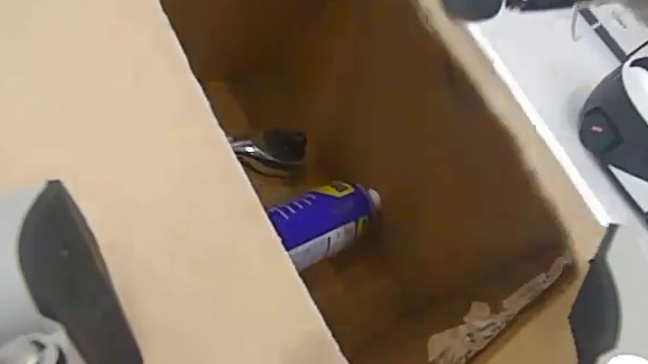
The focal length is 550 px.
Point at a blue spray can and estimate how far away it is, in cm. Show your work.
Location: (324, 220)
Opposite edges: (315, 190), (344, 247)
Size in pixels = sqrt((344 - 315)**2 + (247 - 190)**2) = 64 px
Physical size ~ 4.1 cm
Depth = focal length * physical size / size in pixels = 550 * 4.1 / 64 = 35.2 cm
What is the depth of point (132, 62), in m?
0.179
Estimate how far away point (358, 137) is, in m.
0.386
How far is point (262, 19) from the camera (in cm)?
36.8
